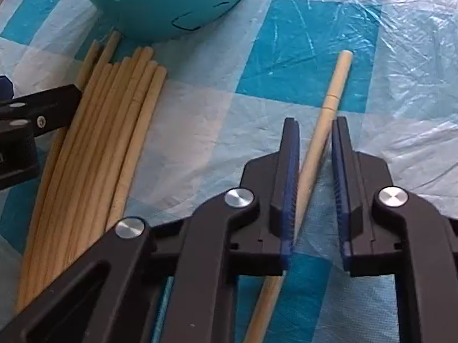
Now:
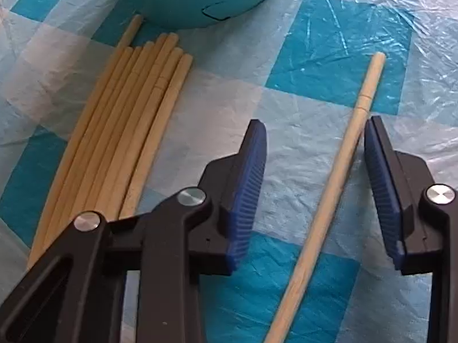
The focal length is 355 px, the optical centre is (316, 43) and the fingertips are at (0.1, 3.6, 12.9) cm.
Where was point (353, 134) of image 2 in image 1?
[321, 135]
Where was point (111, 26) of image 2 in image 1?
[92, 44]
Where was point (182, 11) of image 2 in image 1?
[154, 24]
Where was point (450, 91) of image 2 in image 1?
[419, 84]
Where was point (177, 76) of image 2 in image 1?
[153, 88]
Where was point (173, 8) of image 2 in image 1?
[145, 23]
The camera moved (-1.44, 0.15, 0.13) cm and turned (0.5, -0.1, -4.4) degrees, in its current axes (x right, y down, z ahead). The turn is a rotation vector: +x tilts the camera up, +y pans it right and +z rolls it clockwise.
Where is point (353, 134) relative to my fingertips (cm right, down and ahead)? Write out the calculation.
In image 1: (321, 135)
Lens distortion: small
Corrected for the turn = (321, 135) rotated by (-0.5, 0.1, 4.4) degrees = (314, 138)
Shift in x = 314 - 353 = -39 px
Pixels from centre = 314 - 316 = -2 px
Depth = (focal length · move right - pixels from centre · move ahead) / shift = (355 · (-1.44) - (-2) · 0.13) / (-39) = (-511.2 - (-0.26)) / (-39) = -510.94 / (-39) = 13.1 cm
Right of the camera = (x - centre x) · depth / focal length = (353 - 316) · 13.1 / 355 = 1.4 cm
Down from the camera = (y - centre y) · depth / focal length = (134 - 43) · 13.1 / 355 = 3.4 cm
From the fingertips = (right, down, depth) - fingertips = (1.4, 3.4, 13.1) - (0.1, 3.6, 12.9) = (1.3, -0.2, 0.2) cm
Between the fingers? yes
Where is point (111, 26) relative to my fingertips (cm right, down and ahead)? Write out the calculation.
In image 1: (92, 44)
Lens distortion: too large to triangulate
Estimated depth ≈ 17.4 cm
Right of the camera ≈ -11.5 cm
Down from the camera ≈ -1.0 cm
From the fingertips = (right, down, depth) - fingertips = (-11.5, -1.0, 17.4) - (0.1, 3.6, 12.9) = (-11.6, -4.6, 4.5) cm
Between the fingers? no
